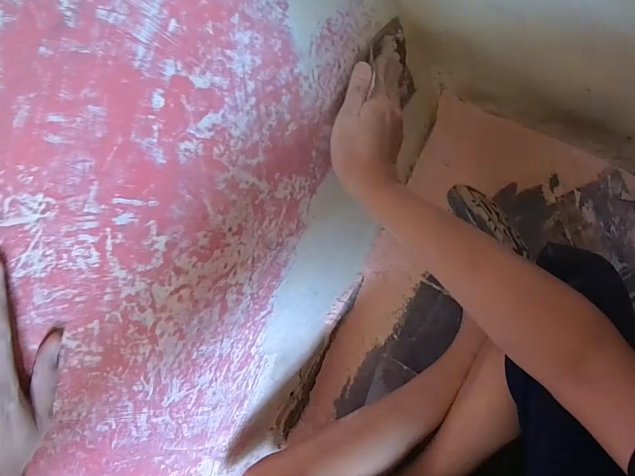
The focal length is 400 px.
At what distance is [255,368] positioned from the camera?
500 mm

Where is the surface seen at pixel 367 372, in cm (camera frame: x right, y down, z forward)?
(7.8, 21.4, 61.6)

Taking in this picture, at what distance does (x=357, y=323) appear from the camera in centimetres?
63.0

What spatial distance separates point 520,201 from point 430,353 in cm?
26.7

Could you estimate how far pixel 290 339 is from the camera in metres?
0.540

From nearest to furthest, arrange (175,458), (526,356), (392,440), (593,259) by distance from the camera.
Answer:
(526,356), (593,259), (175,458), (392,440)

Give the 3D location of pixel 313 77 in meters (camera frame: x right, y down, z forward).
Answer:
(-0.006, -0.152, 0.363)

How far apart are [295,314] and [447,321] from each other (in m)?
0.227

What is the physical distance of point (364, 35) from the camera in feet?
1.276

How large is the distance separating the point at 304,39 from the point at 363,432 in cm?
46.5

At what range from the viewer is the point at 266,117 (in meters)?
0.342

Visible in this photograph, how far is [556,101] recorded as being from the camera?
0.418m

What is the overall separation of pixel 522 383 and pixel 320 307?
0.981 feet

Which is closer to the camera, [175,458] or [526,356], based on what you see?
[526,356]

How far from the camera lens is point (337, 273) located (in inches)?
22.44

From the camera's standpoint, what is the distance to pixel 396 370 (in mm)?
598

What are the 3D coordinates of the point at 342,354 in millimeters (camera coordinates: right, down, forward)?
(39, 189, 635)

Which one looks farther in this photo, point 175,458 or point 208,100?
point 175,458

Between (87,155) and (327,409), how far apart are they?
55.9 centimetres

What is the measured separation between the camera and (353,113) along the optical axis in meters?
0.372

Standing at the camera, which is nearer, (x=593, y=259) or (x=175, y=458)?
(x=593, y=259)

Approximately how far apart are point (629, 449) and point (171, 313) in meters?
0.388

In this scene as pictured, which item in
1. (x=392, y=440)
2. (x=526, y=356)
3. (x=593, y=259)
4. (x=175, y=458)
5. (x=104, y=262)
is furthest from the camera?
(x=392, y=440)
